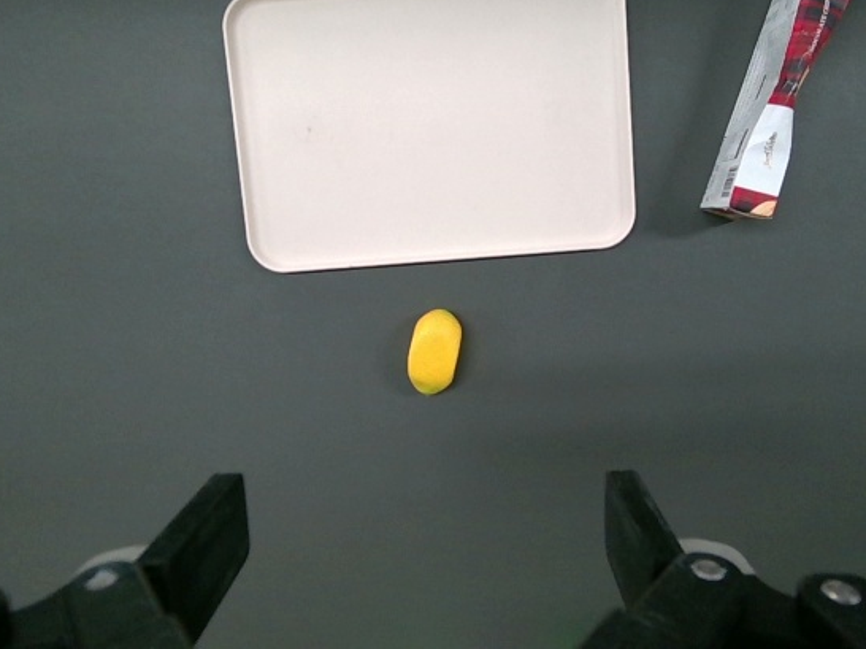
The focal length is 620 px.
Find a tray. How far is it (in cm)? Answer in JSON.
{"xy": [430, 118], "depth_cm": 57.7}
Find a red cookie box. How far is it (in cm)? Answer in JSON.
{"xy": [787, 78], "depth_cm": 53.4}
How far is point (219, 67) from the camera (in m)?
0.569
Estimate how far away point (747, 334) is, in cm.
59.9
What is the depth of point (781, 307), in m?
0.595
